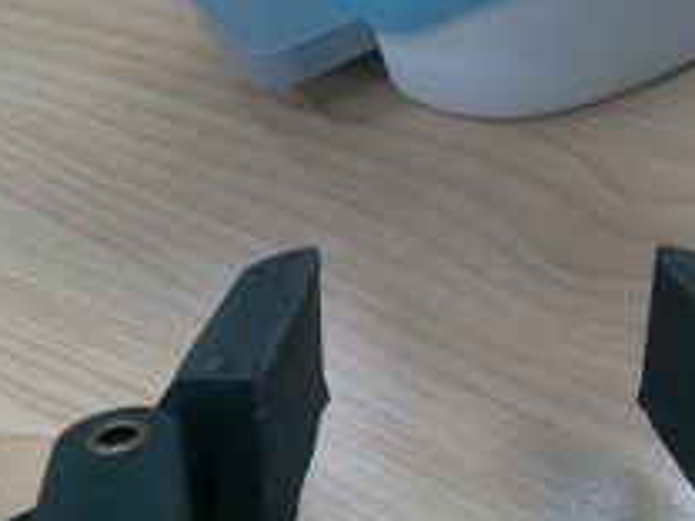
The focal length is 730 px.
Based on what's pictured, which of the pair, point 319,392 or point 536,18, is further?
point 536,18

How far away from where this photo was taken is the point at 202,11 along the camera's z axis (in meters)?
0.211

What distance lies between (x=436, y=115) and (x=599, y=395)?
0.316 feet

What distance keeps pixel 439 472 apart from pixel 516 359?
28 mm

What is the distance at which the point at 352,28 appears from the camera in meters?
0.186

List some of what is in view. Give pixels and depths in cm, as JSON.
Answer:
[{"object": "grey pedal", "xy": [268, 18], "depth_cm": 19.6}]

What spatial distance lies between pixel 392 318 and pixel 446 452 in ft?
0.112

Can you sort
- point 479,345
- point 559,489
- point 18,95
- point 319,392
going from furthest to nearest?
point 18,95, point 479,345, point 559,489, point 319,392

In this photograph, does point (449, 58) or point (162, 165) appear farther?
point (162, 165)

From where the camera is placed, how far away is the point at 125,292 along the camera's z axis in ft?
0.614

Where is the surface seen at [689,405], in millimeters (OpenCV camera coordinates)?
(42, 18, 85)

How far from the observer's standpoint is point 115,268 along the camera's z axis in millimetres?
194

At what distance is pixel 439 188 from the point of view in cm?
18.1

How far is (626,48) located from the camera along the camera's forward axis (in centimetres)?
16.9

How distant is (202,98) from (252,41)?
50 mm

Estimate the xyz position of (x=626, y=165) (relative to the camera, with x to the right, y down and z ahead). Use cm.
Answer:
(6.7, -2.3, 16.9)

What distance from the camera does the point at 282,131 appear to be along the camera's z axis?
0.700 ft

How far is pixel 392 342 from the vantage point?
155 millimetres
